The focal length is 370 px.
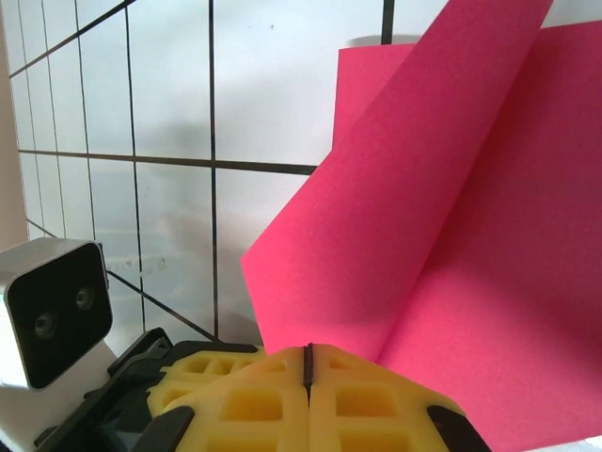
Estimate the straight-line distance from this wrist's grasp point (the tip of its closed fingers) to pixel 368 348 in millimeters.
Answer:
34

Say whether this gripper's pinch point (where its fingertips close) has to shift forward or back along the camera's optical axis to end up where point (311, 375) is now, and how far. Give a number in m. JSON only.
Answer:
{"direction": "back", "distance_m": 0.019}

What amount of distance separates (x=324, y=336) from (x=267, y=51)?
11.7 centimetres

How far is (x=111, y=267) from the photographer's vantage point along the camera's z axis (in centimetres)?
32.2

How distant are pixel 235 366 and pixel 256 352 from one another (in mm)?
12

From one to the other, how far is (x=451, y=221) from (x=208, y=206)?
13.3cm

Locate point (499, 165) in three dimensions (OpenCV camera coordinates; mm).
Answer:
(53, -17, 99)

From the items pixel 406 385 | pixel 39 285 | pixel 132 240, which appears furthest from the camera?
pixel 132 240

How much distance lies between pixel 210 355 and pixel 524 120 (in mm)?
142

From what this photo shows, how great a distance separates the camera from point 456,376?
0.377 ft

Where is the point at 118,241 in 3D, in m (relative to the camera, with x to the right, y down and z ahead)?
(-0.150, 0.009, 0.304)

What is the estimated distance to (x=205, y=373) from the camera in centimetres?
15.1

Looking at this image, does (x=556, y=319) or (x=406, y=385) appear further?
(x=556, y=319)

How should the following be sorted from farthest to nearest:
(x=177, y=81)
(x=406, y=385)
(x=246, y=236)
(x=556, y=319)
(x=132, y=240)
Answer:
(x=132, y=240) > (x=177, y=81) > (x=246, y=236) > (x=556, y=319) > (x=406, y=385)

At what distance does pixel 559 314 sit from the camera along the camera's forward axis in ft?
0.308

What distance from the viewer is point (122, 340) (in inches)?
12.76

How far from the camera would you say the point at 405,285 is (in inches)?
4.41

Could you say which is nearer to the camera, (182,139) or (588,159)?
(588,159)

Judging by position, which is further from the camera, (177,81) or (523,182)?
(177,81)

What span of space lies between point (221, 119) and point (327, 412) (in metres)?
0.156

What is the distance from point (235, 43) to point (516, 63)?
0.126m

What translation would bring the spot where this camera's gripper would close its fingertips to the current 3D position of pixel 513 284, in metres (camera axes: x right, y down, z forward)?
(0.056, -0.019, 0.007)

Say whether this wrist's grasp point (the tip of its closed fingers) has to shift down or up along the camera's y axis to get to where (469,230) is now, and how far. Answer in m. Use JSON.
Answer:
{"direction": "up", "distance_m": 0.034}

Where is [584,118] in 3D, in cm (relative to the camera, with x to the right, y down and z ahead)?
(6.6, -2.6, 8.5)

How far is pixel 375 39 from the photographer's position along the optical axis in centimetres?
12.0

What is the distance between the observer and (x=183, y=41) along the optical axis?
0.653 feet

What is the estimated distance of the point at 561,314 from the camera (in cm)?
9.4
